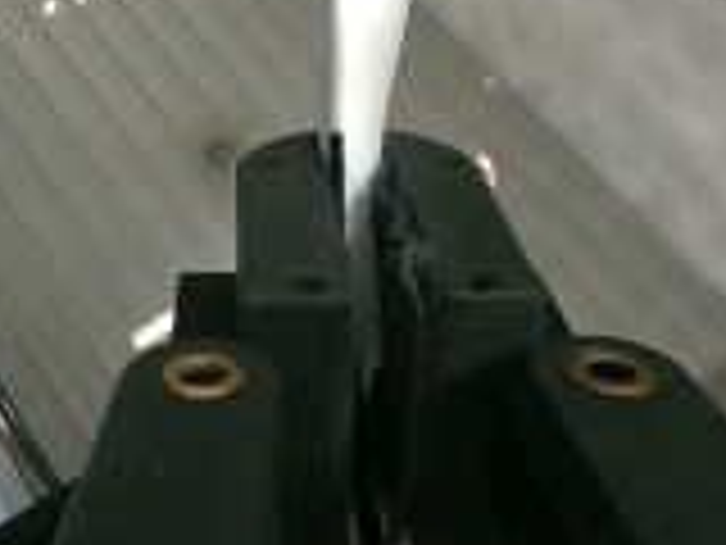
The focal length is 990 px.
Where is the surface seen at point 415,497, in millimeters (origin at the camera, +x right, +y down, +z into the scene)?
(4, 18, 83)

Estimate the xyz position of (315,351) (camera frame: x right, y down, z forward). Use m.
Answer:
(-0.004, 0.006, 0.077)

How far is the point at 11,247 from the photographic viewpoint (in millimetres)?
194

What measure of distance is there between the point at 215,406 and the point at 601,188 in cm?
18.2

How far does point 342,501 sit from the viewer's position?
80 mm

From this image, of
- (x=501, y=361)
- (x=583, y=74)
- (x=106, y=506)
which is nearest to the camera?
(x=106, y=506)

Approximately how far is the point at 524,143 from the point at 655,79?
0.035 metres

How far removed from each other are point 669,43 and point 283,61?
86 millimetres

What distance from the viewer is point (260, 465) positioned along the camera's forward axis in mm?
62

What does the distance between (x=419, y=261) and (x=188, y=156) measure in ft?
0.460

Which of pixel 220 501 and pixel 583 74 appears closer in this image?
pixel 220 501

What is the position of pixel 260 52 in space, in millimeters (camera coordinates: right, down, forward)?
(-25, -53, 233)

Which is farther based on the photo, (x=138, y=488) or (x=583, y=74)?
(x=583, y=74)

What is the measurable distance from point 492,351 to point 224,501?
0.091 feet

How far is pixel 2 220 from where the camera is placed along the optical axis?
19.7cm

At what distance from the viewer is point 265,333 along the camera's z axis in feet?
0.248

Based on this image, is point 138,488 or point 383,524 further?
point 383,524

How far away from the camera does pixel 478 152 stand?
9.14 inches

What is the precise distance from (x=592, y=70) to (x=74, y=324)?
4.94 inches

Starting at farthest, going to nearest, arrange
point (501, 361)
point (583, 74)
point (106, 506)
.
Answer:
1. point (583, 74)
2. point (501, 361)
3. point (106, 506)

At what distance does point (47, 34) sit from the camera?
0.728 ft

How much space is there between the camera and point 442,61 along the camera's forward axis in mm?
243

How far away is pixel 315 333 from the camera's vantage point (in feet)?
0.251
